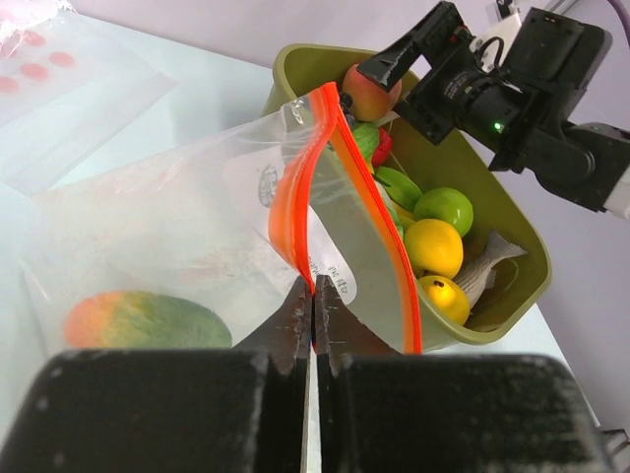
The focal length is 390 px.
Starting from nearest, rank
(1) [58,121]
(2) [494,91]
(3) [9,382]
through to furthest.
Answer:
(3) [9,382] < (2) [494,91] < (1) [58,121]

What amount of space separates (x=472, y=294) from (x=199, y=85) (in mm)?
489

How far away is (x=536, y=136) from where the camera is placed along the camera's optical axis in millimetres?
330

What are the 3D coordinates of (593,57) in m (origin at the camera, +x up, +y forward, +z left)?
(0.137, 0.303, -0.220)

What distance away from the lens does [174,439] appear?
29 mm

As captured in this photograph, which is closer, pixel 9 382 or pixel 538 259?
pixel 9 382

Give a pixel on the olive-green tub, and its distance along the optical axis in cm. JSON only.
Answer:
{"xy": [507, 218], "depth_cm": 52.9}

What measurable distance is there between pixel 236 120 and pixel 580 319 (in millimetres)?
724

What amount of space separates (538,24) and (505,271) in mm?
314

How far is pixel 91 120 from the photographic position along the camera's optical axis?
45.3cm

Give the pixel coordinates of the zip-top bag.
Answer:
[178,237]

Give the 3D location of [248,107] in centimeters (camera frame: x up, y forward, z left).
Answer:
(19.5, 60.9, 10.9)

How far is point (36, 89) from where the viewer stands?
43.7 cm

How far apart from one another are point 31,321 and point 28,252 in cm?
6.6

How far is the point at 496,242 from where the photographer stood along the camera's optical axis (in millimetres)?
522

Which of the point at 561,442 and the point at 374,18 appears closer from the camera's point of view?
the point at 561,442

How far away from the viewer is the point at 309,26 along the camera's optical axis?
64.3cm

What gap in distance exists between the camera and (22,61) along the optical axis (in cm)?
44.4

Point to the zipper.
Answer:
[296,177]

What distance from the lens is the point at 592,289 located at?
70.7 centimetres
